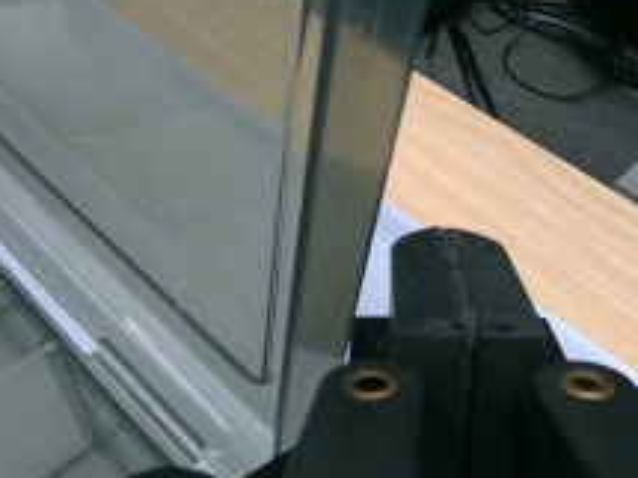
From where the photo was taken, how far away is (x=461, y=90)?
56.03 inches

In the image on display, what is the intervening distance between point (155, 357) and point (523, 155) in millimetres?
203

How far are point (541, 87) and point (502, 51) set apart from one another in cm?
15.4

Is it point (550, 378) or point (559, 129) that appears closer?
point (550, 378)

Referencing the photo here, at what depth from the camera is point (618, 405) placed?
63 millimetres

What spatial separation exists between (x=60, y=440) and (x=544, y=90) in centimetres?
147.8

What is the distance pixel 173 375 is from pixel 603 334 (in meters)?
0.157

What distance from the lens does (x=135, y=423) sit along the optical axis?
0.119 meters

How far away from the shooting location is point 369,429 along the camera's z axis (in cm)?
6.2

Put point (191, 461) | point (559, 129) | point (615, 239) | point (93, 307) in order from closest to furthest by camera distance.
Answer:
point (191, 461)
point (93, 307)
point (615, 239)
point (559, 129)

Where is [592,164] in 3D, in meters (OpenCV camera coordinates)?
(0.567, -0.154, 1.286)

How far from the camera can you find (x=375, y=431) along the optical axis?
0.204 feet

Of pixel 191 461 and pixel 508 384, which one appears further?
pixel 191 461

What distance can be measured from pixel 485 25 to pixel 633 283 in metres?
1.530

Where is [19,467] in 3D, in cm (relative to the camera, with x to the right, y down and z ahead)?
(-6.1, 4.7, 13.9)

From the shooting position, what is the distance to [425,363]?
0.076 m

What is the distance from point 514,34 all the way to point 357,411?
1704 millimetres

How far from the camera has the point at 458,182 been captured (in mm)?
264

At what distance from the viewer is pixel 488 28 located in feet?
5.297

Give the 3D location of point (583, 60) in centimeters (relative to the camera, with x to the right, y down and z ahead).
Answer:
(65.6, -44.3, 154.2)

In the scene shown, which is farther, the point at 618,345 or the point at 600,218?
the point at 600,218

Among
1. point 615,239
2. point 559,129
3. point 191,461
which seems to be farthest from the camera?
point 559,129

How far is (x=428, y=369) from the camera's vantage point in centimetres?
7.6
